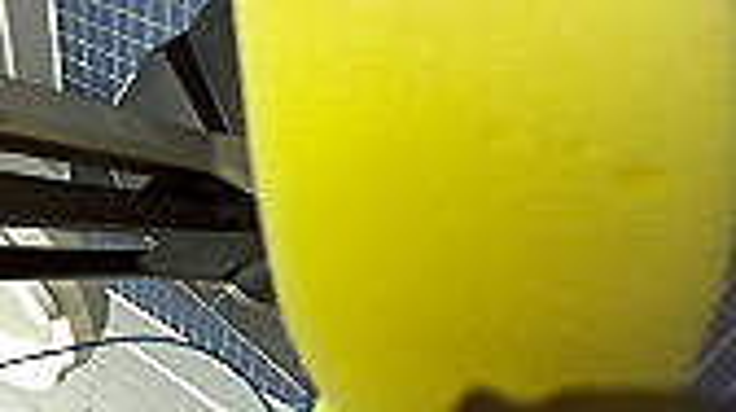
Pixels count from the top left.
> Out of pixel (x=37, y=41) and pixel (x=278, y=392), which is closer in?
pixel (x=37, y=41)
> Looking at this photo, what's the depth of pixel (x=63, y=322) (cm)? Leave out the unit.
53.9
> Tell me how far it is between pixel (x=133, y=98) and pixel (x=269, y=330). [cm] Leave out the unit.
38.5
> depth of pixel (x=133, y=98)
[cm] Leave out the unit.
54.8
